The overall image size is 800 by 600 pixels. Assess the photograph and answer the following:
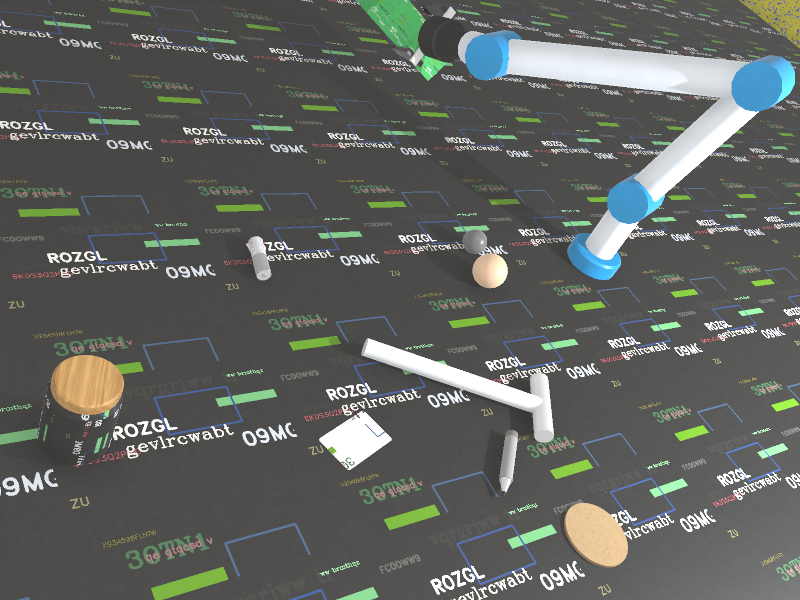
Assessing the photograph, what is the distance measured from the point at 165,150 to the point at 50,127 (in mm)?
167

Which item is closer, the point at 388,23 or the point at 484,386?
the point at 484,386

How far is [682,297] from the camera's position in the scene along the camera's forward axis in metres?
1.626

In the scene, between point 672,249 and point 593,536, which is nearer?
point 593,536

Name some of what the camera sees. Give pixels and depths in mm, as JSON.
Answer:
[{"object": "card", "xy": [355, 440], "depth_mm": 1052}, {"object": "battery", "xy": [259, 258], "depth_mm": 1196}]

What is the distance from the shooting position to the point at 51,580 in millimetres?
788

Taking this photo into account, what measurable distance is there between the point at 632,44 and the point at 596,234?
4.406ft

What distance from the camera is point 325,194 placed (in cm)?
140.6

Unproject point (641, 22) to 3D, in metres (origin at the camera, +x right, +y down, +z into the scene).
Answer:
(0.806, -0.926, 2.840)

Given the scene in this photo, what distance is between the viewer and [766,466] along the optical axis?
134.6 cm

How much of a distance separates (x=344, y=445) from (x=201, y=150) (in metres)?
0.581

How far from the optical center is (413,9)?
159.3 centimetres

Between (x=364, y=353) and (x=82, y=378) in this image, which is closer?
(x=82, y=378)

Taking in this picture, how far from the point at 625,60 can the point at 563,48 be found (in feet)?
0.339

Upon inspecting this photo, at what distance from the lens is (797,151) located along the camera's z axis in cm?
251.6

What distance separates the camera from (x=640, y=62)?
4.395 feet

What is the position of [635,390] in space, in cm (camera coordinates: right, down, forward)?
(37.5, 14.4, 135.4)

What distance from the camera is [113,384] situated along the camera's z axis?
84.8cm
